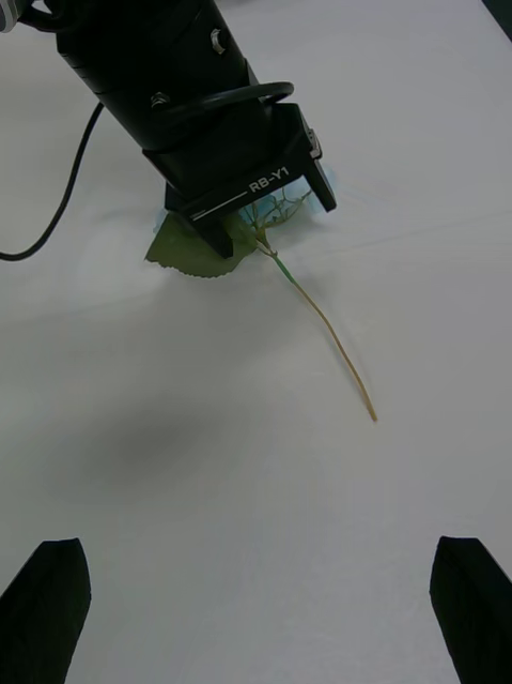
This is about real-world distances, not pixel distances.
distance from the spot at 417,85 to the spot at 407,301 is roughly 0.29m
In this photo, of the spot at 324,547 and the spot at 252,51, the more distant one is the spot at 252,51.
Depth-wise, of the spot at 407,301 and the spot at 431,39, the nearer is the spot at 407,301.
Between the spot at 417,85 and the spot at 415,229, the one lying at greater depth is the spot at 417,85.
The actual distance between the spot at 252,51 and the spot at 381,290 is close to 0.38m.
